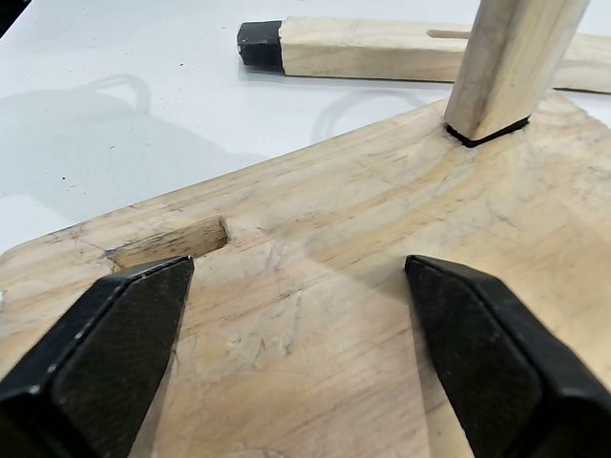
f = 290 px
Question: Depth reading at pixel (497, 16)? Roughly is fine.
Answer: 98 millimetres.

Question: For pixel (115, 111) and pixel (90, 288), which is farther from the camera?
Answer: Pixel (115, 111).

Question: How far away does pixel (436, 405) sit from the point where this was shot? Roughly is fine.
Answer: 79 millimetres.

Question: Estimate how far from the lens pixel (137, 121) is. Roughly is fine.
Answer: 171 millimetres.

Question: 52 millimetres — is pixel (316, 322) closer than that to the camera?
Answer: No.

Question: how far is pixel (436, 405) from pixel (591, 266) in real life
Roughly is fine.
Answer: 77 millimetres.

